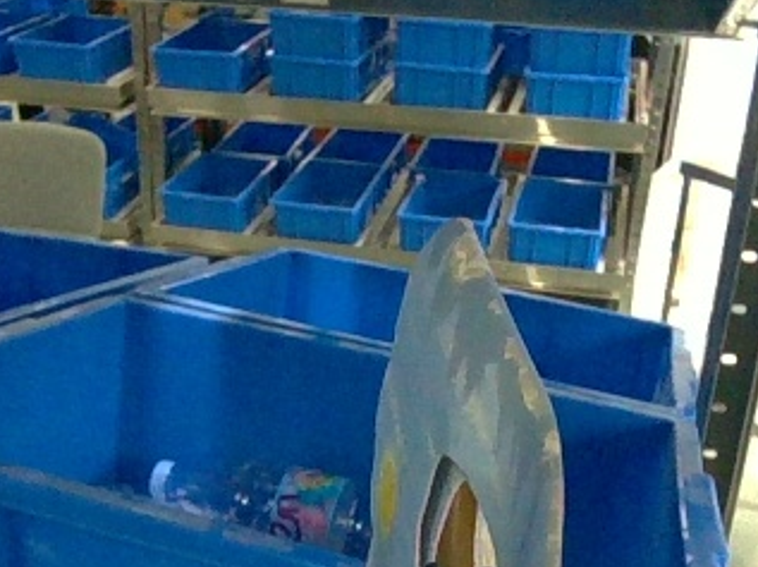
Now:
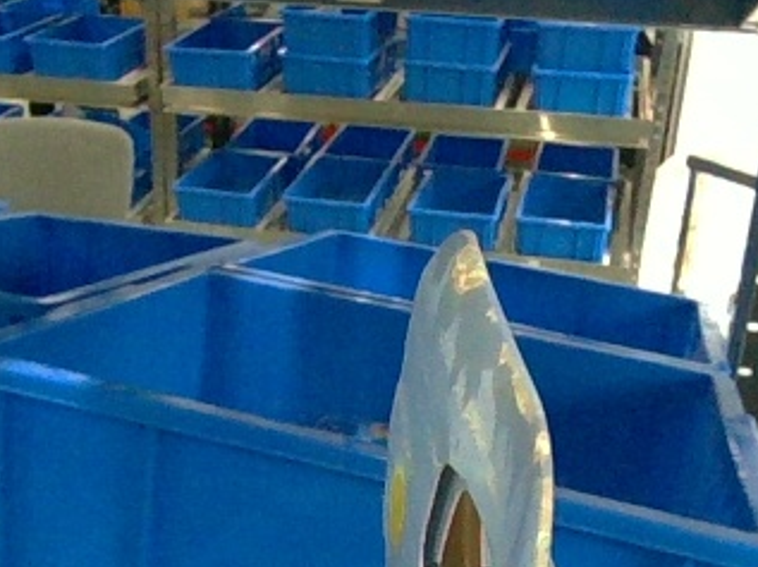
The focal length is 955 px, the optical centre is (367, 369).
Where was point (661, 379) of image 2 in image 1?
[617, 426]
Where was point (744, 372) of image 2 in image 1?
[718, 408]
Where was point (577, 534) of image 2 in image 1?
out of view
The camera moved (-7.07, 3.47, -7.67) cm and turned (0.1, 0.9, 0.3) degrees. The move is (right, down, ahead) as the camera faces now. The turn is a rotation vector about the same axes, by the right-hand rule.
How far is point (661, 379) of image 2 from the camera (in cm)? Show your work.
In image 1: (617, 426)
Lens distortion: small
Without the rotation = (617, 426) rotated by (-0.1, -0.9, -0.3) degrees = (601, 426)
Shift in x = 601 - 661 = -60 px
Pixels from centre = 601 - 367 = 234 px
Depth = (focal length * move right - pixels from centre * move ahead) / shift = (955 * (-7.07) - 234 * (-7.67)) / (-60) = (-6751.85 - (-1794.78)) / (-60) = -4957.07 / (-60) = 82.6 cm
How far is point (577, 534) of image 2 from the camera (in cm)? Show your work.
In image 1: out of view, so can't triangulate
Estimated depth ~ 49.1 cm
